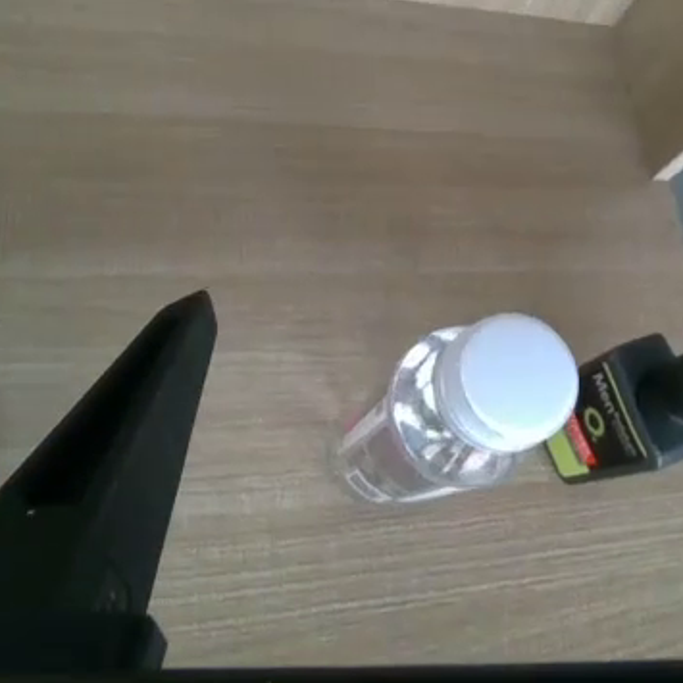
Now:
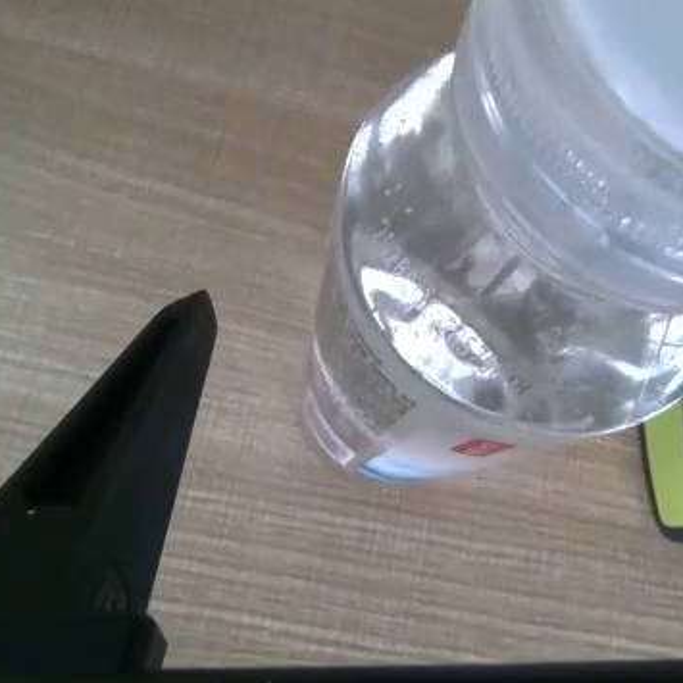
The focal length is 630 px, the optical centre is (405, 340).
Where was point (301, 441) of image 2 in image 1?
[336, 491]
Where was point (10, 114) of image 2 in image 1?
[81, 331]
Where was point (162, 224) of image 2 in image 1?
[206, 377]
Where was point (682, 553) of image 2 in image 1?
[576, 490]
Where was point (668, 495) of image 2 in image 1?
[561, 459]
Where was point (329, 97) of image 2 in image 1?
[284, 256]
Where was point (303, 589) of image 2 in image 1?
[364, 579]
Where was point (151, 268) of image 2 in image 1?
[209, 409]
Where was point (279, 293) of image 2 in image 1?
[294, 401]
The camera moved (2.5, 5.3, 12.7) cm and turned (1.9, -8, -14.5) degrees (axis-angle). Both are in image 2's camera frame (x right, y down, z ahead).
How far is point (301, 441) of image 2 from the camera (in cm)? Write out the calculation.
Same point in image 1: (336, 491)
Lens distortion: small
Corrected for the turn = (336, 491) rotated by (-1.9, 8, 14.5) degrees = (385, 500)
Disparity in x = 385 − 301 = 84 px
Pixels from centre = 385 − 405 = -20 px
Depth = (focal length × move right − pixels from centre × move ahead) ÷ disparity = (630 × 2.5 − (-20) × 12.7) ÷ 84 = (1575 − (-254)) ÷ 84 = 1829 ÷ 84 = 21.8 cm
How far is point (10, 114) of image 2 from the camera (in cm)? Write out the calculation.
Same point in image 1: (81, 331)
Lens distortion: small
Corrected for the turn = (81, 331) rotated by (-1.9, 8, 14.5) degrees = (194, 286)
Disparity in x = 194 − 10 = 184 px
Pixels from centre = 194 − 405 = -211 px
Depth = (focal length × move right − pixels from centre × move ahead) ÷ disparity = (630 × 2.5 − (-211) × 12.7) ÷ 184 = (1575 − (-2679.7)) ÷ 184 = 4254.7 ÷ 184 = 23.1 cm
